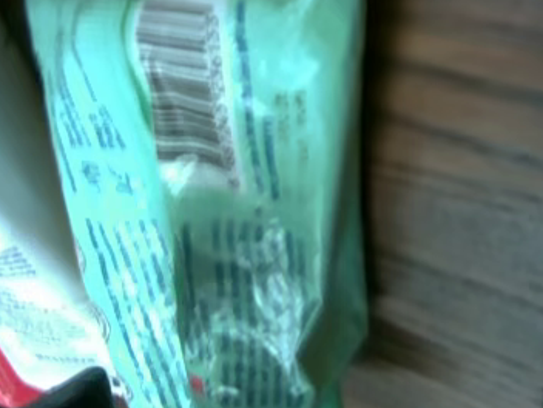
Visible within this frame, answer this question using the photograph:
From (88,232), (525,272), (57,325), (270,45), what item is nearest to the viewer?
(270,45)

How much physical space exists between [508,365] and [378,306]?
3.0cm

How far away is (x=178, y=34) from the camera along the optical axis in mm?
69

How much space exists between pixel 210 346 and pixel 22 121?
0.07 metres

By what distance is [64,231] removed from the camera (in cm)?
13.1

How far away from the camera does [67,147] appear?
0.10m

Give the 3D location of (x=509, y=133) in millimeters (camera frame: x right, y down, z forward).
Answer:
(36, -11, 73)

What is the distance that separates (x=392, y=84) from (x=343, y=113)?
0.02 metres

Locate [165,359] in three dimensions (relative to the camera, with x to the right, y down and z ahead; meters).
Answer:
(-0.022, 0.032, 0.106)

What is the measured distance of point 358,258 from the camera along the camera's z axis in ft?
0.31

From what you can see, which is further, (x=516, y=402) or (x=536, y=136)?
(x=516, y=402)

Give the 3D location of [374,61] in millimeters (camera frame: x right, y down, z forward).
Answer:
(17, -23, 81)

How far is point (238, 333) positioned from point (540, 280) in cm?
5.4

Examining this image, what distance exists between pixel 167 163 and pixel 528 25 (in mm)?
56

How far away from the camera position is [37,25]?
0.09 meters

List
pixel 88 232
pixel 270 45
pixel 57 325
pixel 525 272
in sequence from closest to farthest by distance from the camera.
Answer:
1. pixel 270 45
2. pixel 525 272
3. pixel 88 232
4. pixel 57 325

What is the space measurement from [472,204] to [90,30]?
0.222 ft

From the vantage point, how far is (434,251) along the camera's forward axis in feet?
0.31

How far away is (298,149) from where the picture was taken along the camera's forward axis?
0.231 ft

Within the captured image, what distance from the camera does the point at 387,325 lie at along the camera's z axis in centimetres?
11.3

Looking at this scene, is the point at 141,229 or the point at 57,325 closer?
the point at 141,229

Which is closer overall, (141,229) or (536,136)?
(536,136)

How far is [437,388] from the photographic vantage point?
0.12 m
